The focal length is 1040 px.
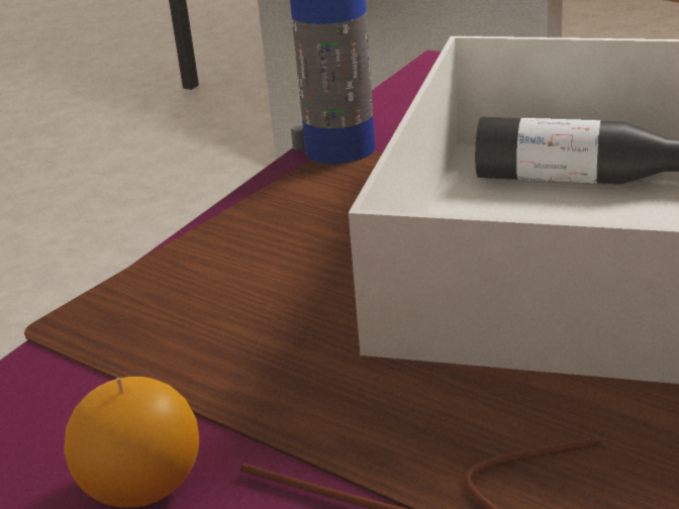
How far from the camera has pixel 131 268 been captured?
93.2cm

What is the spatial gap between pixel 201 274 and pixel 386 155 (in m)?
0.210

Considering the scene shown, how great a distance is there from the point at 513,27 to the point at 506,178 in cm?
173.1

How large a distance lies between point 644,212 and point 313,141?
351 mm

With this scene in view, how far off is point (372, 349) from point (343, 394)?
5.1 centimetres

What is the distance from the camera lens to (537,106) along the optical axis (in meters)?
1.066

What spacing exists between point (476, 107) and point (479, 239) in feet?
1.327

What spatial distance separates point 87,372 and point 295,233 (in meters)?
0.249

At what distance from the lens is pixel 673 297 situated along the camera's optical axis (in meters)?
0.691

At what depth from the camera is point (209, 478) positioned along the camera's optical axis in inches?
26.80

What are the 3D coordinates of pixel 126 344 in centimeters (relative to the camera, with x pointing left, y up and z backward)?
(16.6, -7.1, -82.3)

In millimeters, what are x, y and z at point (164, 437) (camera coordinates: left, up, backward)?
(105, -110, -629)

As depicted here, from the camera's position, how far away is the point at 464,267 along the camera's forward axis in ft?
2.372

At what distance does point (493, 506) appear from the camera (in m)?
0.624

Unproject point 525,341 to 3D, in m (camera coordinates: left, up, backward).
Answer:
(-0.133, -0.062, -0.739)

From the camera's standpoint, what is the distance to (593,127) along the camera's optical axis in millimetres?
974

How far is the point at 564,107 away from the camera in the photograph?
1.059 meters

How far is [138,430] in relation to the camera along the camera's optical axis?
2.045ft
